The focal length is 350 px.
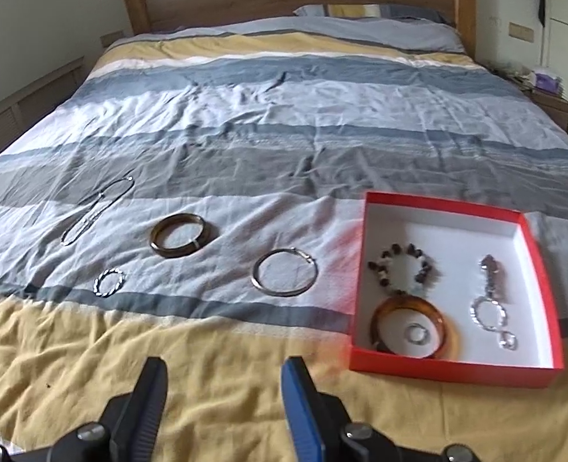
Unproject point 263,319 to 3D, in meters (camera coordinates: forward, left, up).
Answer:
(0.320, 0.018, -0.082)

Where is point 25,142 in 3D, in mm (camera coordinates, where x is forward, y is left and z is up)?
(812, 749, 295)

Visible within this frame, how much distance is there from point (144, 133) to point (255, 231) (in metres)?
0.45

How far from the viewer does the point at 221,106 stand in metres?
0.79

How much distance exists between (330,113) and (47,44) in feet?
6.05

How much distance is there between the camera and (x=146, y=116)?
79.9cm

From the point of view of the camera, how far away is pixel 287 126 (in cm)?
66.9

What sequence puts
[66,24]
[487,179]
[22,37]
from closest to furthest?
[487,179]
[22,37]
[66,24]

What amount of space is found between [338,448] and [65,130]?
3.419ft

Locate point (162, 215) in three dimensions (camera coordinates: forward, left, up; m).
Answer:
(0.456, 0.164, 0.023)

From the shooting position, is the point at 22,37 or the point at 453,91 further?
the point at 22,37

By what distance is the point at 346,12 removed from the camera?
1.45 metres

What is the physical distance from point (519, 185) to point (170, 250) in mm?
543

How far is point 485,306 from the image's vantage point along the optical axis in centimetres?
31.3

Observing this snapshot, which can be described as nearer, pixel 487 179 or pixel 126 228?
pixel 126 228

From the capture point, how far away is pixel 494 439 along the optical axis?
211 millimetres

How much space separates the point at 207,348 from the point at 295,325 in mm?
83

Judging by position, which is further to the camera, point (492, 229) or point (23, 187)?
point (23, 187)

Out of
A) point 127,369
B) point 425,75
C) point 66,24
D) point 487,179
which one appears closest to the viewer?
point 127,369

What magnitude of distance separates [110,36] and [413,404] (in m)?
2.31

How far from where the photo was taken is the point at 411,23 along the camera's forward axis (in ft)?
4.33

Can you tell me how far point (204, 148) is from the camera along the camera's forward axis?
0.61 m

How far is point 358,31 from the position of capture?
52.37 inches
